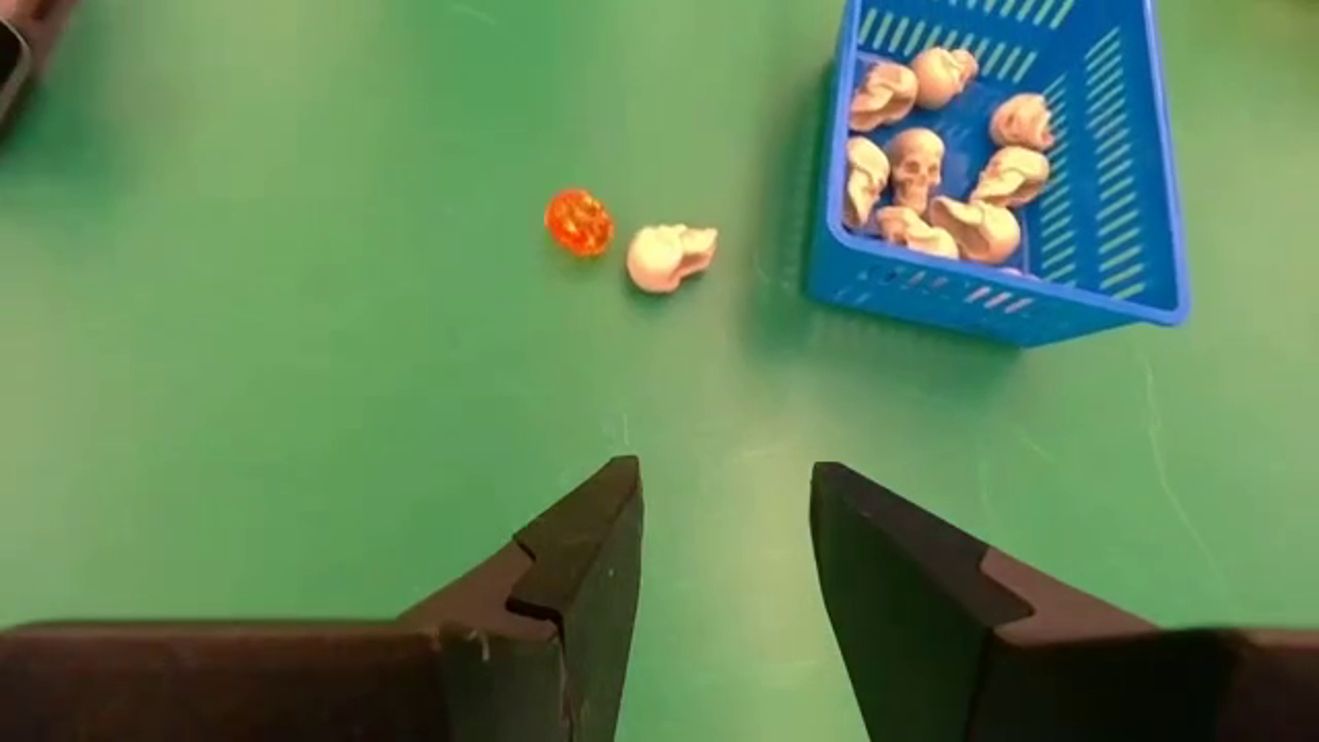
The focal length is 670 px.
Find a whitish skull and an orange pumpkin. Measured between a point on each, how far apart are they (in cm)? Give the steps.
Whitish skull: at (670, 256), depth ~ 22.6 cm
Orange pumpkin: at (580, 221), depth ~ 23.2 cm
Gap in the image plane ~ 3.4 cm
Depth gap = 23.2 - 22.6 = 0.6 cm
Total distance = sqrt(gap in the image plane**2 + depth gap**2) = sqrt(3.4**2 + 0.6**2) = 3.5 cm
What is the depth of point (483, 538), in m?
0.20
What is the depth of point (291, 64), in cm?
25.4
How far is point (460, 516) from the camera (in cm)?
20.3
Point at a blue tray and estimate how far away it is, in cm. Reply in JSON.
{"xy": [1124, 229], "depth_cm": 22.4}
